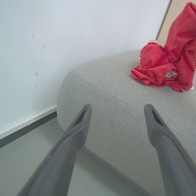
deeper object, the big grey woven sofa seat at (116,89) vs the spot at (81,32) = The spot at (81,32).
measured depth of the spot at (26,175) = 45.3 cm.
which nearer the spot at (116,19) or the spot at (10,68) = The spot at (10,68).
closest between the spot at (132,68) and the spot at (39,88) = The spot at (132,68).
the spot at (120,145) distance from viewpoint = 35.8 cm.
